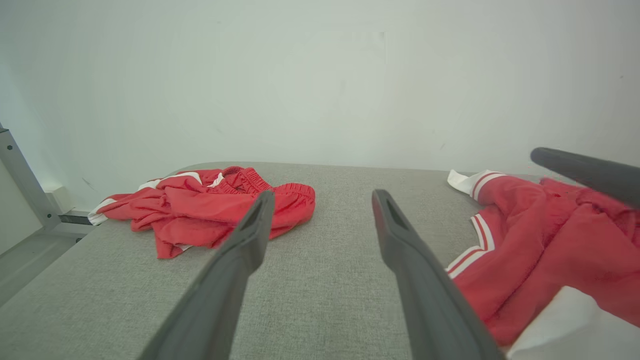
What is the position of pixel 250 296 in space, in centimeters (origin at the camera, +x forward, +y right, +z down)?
(22.5, -6.6, 9.9)

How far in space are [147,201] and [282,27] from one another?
45.5cm

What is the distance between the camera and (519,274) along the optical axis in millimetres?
208

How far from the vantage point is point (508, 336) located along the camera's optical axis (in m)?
0.18

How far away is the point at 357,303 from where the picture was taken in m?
0.22

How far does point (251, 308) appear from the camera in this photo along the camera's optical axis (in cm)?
21.6

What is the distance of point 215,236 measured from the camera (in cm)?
26.6

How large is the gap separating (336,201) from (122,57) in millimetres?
655

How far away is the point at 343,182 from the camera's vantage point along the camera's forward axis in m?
0.41

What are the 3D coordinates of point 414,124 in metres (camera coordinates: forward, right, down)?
(0.609, 0.233, -0.166)

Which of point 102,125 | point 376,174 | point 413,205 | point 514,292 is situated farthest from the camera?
point 102,125

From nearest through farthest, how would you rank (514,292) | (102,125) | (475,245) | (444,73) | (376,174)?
(514,292), (475,245), (376,174), (444,73), (102,125)

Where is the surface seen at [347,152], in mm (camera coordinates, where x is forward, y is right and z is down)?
(653, 71, -102)

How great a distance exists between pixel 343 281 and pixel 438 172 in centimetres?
32.6

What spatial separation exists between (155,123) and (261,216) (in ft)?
2.37

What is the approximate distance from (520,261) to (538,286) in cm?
2.5

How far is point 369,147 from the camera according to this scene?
64.3cm

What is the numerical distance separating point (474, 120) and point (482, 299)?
537mm

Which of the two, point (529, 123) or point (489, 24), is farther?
point (529, 123)

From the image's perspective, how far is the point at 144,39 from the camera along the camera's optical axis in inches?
21.92

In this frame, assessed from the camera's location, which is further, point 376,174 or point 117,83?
point 117,83

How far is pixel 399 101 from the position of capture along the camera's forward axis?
58.8 cm

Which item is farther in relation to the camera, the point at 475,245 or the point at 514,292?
the point at 475,245
